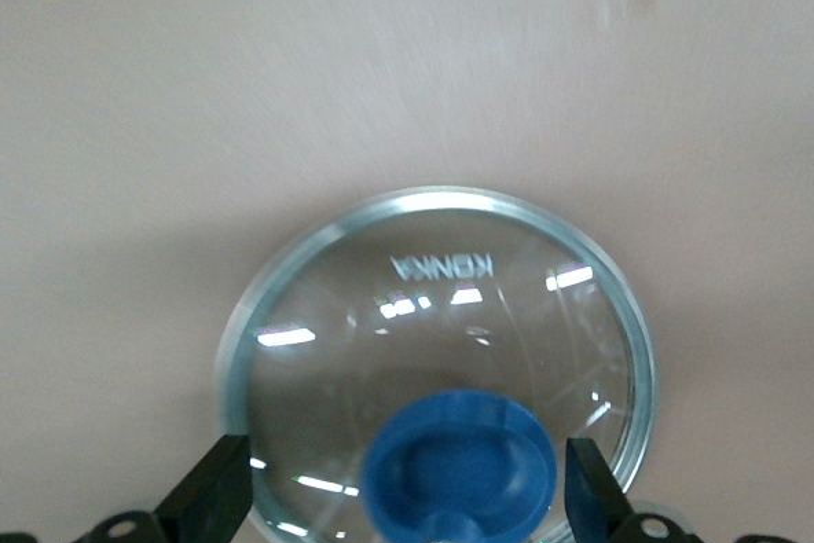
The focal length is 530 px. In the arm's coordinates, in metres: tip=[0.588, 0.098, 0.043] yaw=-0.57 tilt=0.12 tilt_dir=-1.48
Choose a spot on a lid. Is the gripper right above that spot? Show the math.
Lid: pixel (429, 292)
Spot straight below the gripper: (410, 435)
Error right in the picture: about 0.010 m
Error up in the picture: about 0.037 m
Picture right, in the arm's axes = (cos(yaw), sin(yaw)) = (cos(-0.57), sin(-0.57)) = (0.842, -0.540)
Picture up, in the arm's axes = (-sin(yaw), cos(yaw)) = (0.540, 0.842)
Move = error right * picture right + error up * picture up = 0.010 * (0.842, -0.540) + 0.037 * (0.540, 0.842) = (0.028, 0.026) m
Goal = tip + move = (0.588, 0.098) + (0.028, 0.026) = (0.616, 0.124) m
Length of the move = sqrt(0.028^2 + 0.026^2) = 0.038 m
Lined up (within 0.02 m)? 0.038 >= 0.02, so no
